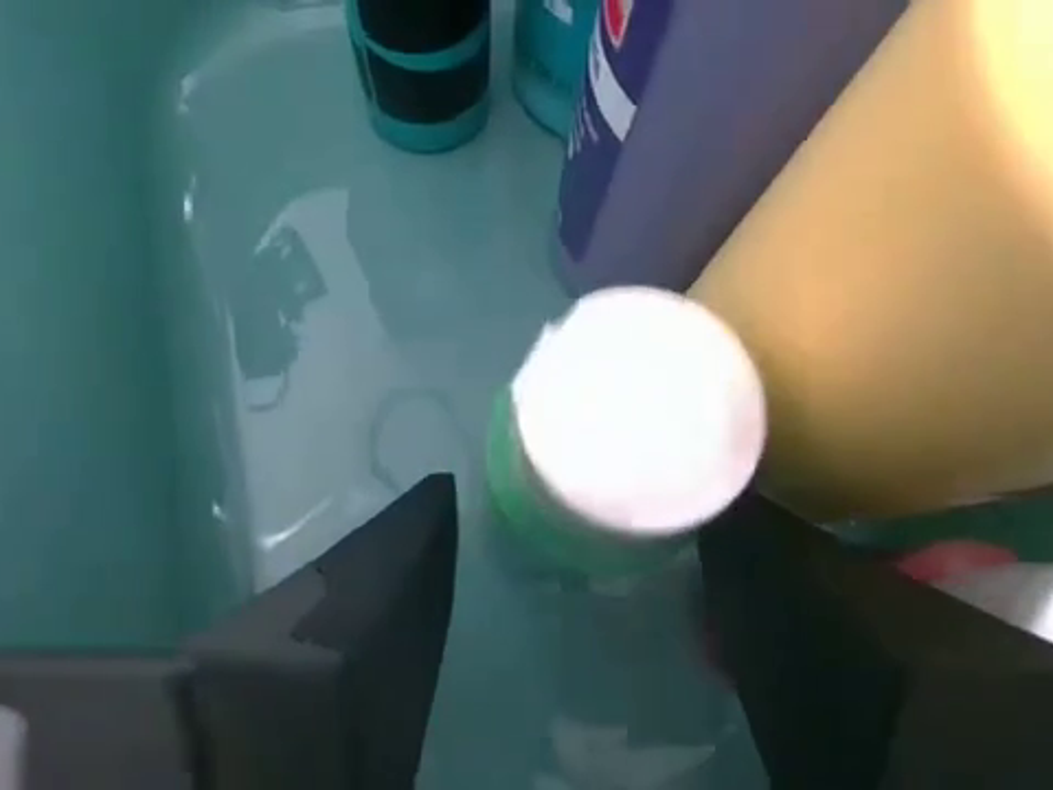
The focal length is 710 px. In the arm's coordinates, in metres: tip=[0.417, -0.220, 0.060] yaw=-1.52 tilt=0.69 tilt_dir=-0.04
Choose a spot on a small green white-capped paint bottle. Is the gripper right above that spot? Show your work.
Small green white-capped paint bottle: at (626, 442)
Where the gripper would land: (590, 520)
Offset right in the picture ≈ -0.002 m
Offset up in the picture ≈ 0.003 m
Picture right, in the arm's axes = (cos(yaw), sin(yaw)) = (cos(-1.52), sin(-1.52)) = (0.051, -0.999)
Picture up, in the arm's axes = (-sin(yaw), cos(yaw)) = (0.999, 0.051)
Move = offset right * picture right + offset up * picture up = -0.002 * (0.051, -0.999) + 0.003 * (0.999, 0.051) = (0.003, 0.002) m
Goal = tip + move = (0.417, -0.220) + (0.003, 0.002) = (0.420, -0.218) m
Length of the move = sqrt(0.003^2 + 0.002^2) = 0.004 m
Lined up (within 0.02 m)? 0.004 < 0.02, so yes
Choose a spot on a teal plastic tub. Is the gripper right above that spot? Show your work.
Teal plastic tub: at (47, 330)
Where the gripper would land: (590, 520)
Offset right in the picture ≈ -0.093 m
Offset up in the picture ≈ 0.034 m
Picture right, in the arm's axes = (cos(yaw), sin(yaw)) = (cos(-1.52), sin(-1.52)) = (0.051, -0.999)
Picture up, in the arm's axes = (-sin(yaw), cos(yaw)) = (0.999, 0.051)
Move = offset right * picture right + offset up * picture up = -0.093 * (0.051, -0.999) + 0.034 * (0.999, 0.051) = (0.029, 0.095) m
Goal = tip + move = (0.417, -0.220) + (0.029, 0.095) = (0.446, -0.125) m
Length of the move = sqrt(0.029^2 + 0.095^2) = 0.099 m
Lined up (within 0.02 m)? 0.099 >= 0.02, so no
